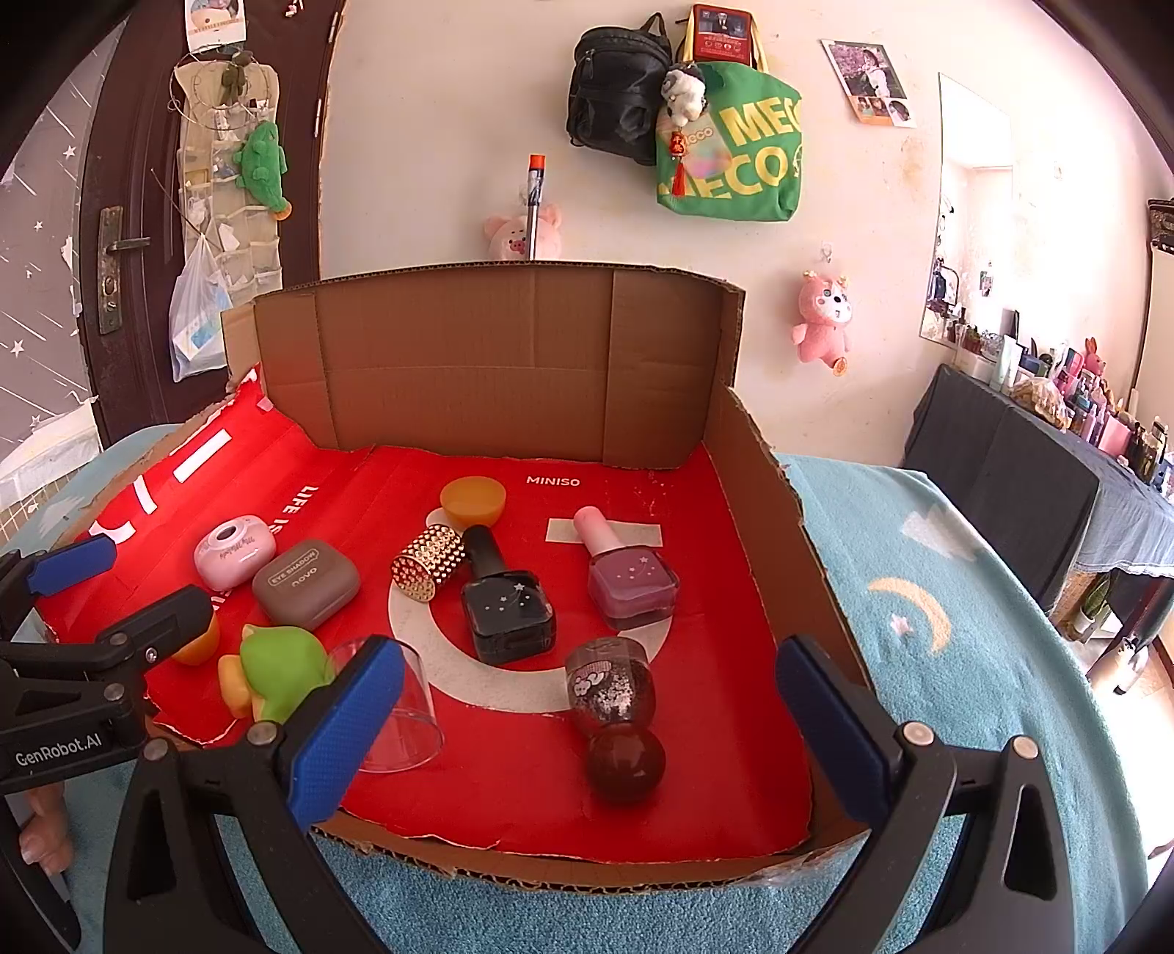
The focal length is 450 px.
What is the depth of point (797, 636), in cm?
9.8
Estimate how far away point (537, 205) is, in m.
0.835
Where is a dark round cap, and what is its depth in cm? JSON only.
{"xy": [625, 763], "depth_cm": 12.1}
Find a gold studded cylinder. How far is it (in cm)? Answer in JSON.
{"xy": [430, 562], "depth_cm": 19.2}
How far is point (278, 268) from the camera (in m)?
0.851
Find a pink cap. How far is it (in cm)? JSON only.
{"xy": [597, 530], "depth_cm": 23.0}
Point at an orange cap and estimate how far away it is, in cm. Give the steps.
Pixel: (474, 500)
Endpoints: (440, 506), (506, 498)
Size in pixels = √((506 − 440)² + (506 − 498)²) = 66 px
True size ≈ 3.8 cm
Distance = focal length × true size ÷ size in pixels = 450 × 3.8 ÷ 66 = 25.9 cm
